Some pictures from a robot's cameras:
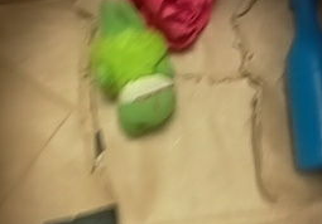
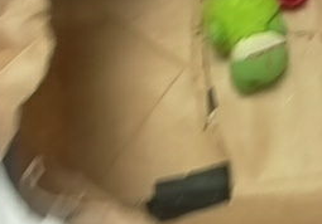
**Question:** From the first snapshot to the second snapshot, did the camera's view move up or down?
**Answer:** down

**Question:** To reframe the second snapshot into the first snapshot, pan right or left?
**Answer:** right

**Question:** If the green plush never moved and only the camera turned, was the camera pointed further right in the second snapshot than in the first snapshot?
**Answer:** no

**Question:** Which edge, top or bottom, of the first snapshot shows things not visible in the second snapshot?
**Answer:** top

